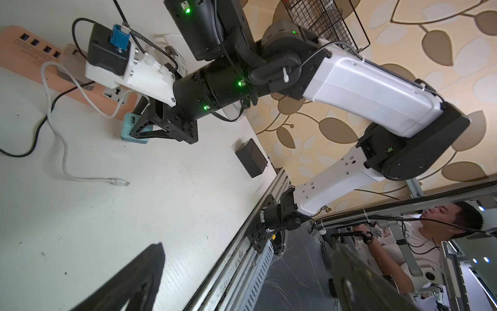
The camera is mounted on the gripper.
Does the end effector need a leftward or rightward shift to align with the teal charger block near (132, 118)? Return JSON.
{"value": "left"}
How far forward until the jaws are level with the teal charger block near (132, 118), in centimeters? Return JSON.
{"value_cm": 22.1}
